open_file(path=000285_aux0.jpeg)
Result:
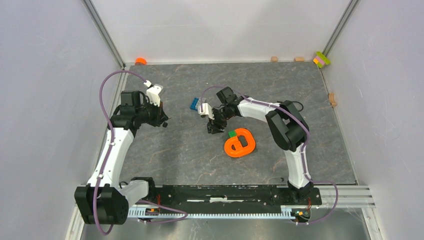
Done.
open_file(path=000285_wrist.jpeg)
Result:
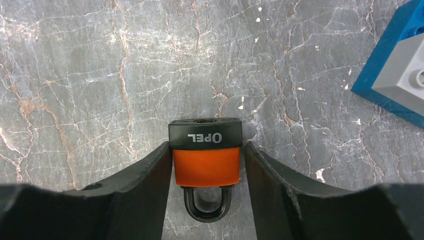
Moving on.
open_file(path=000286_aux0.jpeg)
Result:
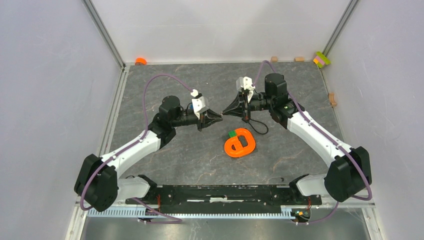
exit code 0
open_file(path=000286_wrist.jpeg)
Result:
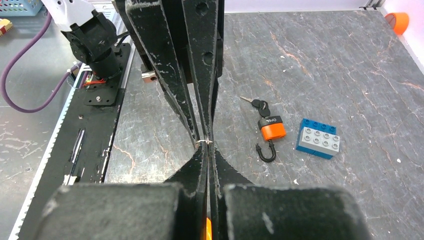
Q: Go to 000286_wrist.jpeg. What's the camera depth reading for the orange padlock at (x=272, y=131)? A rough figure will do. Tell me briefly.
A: 41 centimetres or so.
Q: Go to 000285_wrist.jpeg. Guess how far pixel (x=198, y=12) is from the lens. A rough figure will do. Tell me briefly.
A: 15 centimetres.
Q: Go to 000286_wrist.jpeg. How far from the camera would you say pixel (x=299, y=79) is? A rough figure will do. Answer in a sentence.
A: I'd estimate 51 centimetres.
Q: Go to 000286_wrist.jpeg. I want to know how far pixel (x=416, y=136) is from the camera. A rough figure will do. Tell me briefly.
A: Roughly 43 centimetres from the viewpoint.
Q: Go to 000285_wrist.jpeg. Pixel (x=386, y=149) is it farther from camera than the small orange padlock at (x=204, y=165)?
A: Yep
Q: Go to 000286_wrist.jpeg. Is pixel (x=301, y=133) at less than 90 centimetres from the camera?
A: Yep
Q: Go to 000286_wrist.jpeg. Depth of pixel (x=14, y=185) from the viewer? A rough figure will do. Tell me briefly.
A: Looks like 39 centimetres.
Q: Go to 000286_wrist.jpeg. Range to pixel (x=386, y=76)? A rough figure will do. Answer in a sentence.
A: I'd say 50 centimetres.
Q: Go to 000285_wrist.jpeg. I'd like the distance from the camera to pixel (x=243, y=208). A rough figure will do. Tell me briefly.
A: Looks like 16 centimetres.
